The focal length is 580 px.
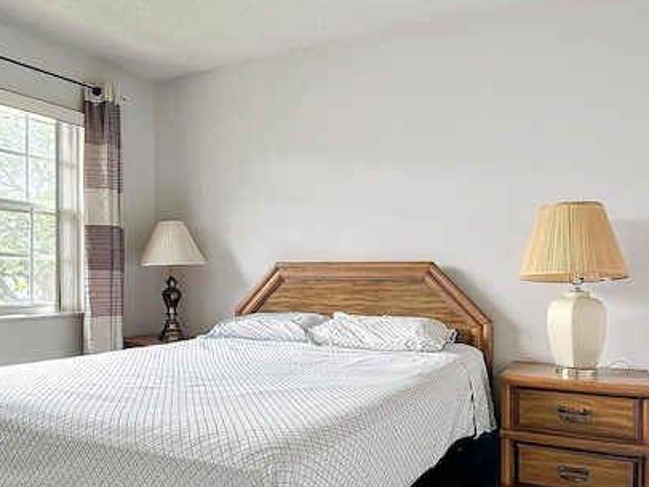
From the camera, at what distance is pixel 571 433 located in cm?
242

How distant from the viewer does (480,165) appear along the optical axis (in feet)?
10.2

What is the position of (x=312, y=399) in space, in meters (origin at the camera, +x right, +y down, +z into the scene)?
(-0.04, 0.45, 1.65)

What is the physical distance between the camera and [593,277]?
2640 mm

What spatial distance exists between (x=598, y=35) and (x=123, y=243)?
9.58ft

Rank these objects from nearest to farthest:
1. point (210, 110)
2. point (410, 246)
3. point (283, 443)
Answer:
point (283, 443)
point (410, 246)
point (210, 110)

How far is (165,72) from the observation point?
398cm

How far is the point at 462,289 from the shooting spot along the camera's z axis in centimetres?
309

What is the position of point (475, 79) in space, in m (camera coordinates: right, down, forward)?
(0.78, -0.85, 3.16)

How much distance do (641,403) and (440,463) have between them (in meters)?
0.89

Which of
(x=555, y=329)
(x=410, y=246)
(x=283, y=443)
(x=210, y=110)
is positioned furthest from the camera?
(x=210, y=110)

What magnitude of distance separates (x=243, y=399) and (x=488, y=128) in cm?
208

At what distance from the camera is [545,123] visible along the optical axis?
9.83ft

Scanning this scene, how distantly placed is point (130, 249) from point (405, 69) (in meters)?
2.12

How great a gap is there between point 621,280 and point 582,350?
1.49ft

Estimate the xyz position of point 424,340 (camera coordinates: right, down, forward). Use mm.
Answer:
(450, 446, 2646)

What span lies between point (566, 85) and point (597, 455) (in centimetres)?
173

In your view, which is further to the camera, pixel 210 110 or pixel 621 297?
pixel 210 110

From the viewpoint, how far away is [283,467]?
115 cm

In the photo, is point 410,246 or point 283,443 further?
point 410,246

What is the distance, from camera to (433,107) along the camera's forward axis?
3251 millimetres

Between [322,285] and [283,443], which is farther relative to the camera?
[322,285]

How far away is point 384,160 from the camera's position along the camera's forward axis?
336cm
